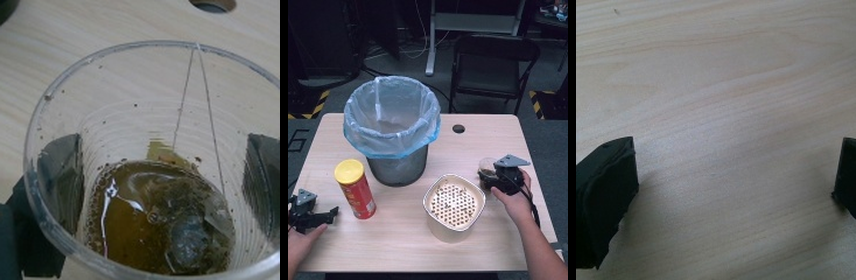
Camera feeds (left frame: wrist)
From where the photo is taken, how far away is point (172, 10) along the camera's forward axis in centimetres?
29.0

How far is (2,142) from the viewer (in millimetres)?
188

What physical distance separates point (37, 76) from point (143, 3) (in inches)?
5.26

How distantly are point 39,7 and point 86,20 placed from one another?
0.05 meters

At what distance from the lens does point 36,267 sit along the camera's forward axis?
2.89 inches

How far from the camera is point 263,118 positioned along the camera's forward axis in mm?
96

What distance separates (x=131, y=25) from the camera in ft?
0.89

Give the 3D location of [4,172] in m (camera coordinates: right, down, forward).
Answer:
(-0.077, 0.018, 0.176)

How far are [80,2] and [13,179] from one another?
0.617 feet

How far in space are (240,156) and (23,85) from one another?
0.540 feet

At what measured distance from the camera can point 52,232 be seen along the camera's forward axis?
0.215 ft

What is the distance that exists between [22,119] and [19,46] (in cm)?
7.6

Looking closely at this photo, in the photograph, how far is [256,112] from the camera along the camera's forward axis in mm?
98

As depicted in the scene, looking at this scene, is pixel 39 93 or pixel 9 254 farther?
pixel 39 93

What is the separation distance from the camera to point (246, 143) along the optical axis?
0.11 m

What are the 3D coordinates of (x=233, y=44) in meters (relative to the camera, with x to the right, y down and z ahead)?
(0.080, -0.082, 0.266)

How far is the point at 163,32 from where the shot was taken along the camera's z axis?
0.881 feet

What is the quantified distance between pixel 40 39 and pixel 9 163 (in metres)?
0.12

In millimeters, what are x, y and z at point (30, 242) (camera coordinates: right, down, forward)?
(-25, 23, 71)
